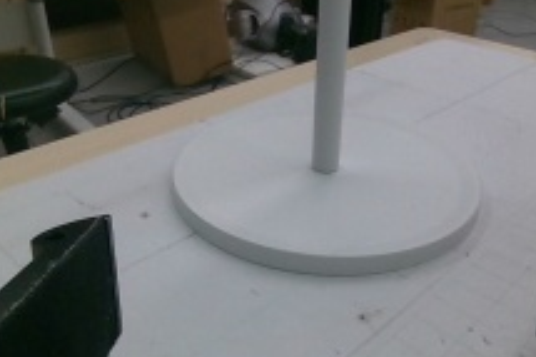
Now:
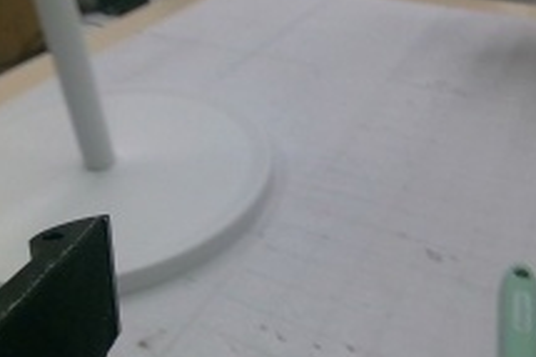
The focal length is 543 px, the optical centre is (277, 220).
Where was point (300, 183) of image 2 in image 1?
[503, 219]
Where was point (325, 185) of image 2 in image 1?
[528, 225]
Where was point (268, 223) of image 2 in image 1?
[473, 246]
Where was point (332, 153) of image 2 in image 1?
[535, 199]
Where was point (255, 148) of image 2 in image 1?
[464, 180]
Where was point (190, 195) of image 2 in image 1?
[406, 208]
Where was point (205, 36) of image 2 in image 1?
[411, 80]
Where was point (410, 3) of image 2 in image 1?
out of view
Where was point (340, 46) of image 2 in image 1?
out of view
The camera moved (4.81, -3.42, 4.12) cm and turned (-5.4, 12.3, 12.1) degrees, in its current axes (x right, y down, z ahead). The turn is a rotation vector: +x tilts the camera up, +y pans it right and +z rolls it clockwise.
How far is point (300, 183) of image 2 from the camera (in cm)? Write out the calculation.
Match in image 1: (503, 219)
Lens distortion: small
With the camera's turn undone = (503, 219) rotated by (5.4, -12.3, -12.1) degrees = (368, 136)
Disparity in x = 368 - 300 = 68 px
Pixels from centre = 368 - 277 = 91 px
Depth = (focal length * move right - pixels from centre * move ahead) / disparity = (543 * 4.81 - 91 * 4.12) / 68 = (2611.83 - 374.92) / 68 = 2236.91 / 68 = 32.9 cm
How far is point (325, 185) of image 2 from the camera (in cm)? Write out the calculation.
Match in image 1: (528, 225)
Lens distortion: small
With the camera's turn undone = (528, 225) rotated by (5.4, -12.3, -12.1) degrees = (390, 138)
Disparity in x = 390 - 325 = 65 px
Pixels from centre = 390 - 277 = 113 px
Depth = (focal length * move right - pixels from centre * move ahead) / disparity = (543 * 4.81 - 113 * 4.12) / 65 = (2611.83 - 465.56) / 65 = 2146.27 / 65 = 33.0 cm
